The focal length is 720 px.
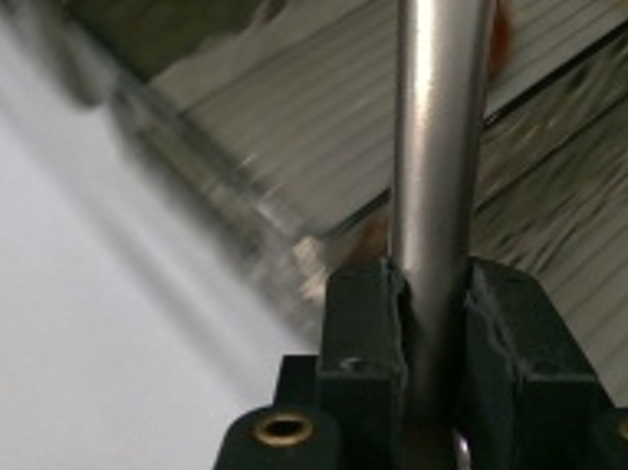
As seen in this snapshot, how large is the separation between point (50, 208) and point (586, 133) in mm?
216

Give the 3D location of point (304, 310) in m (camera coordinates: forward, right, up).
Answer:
(0.236, -0.003, -0.025)

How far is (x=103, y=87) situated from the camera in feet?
0.904

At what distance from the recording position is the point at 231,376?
25.1cm

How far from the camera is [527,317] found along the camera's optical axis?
0.277 feet

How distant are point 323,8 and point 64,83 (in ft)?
0.431

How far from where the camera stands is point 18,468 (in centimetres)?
23.9

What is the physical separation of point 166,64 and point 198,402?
6.71 inches

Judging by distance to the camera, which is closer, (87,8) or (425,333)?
(425,333)

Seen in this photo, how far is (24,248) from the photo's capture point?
11.67 inches

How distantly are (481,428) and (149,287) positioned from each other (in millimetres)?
211

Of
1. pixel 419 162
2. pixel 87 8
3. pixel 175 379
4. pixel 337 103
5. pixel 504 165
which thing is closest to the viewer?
pixel 419 162

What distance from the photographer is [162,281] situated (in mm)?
279

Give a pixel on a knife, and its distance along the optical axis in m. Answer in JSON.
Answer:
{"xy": [442, 67], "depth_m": 0.087}

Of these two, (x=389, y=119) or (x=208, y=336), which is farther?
(x=389, y=119)

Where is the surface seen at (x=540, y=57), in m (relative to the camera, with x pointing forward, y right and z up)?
(0.335, 0.107, 0.084)

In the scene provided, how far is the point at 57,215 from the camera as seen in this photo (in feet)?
1.005

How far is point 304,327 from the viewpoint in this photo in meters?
0.247
